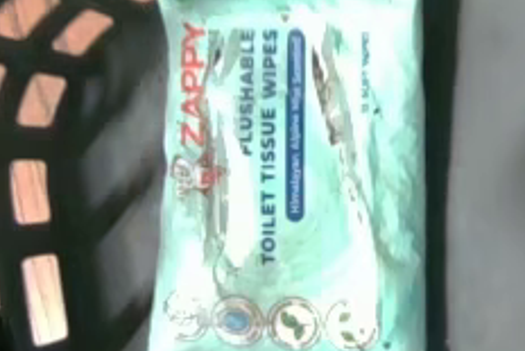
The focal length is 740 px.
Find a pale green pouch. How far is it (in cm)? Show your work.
Location: (290, 322)
Opposite edges: (163, 188), (423, 184)
Size in the image = √((423 - 163)² + (188 - 184)²) = 260 px
Physical size ≈ 7.1 cm
Depth = focal length × physical size / size in the image = 740 × 7.1 / 260 = 20.2 cm
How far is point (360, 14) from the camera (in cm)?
19.8
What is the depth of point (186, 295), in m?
0.200
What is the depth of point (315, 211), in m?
0.194
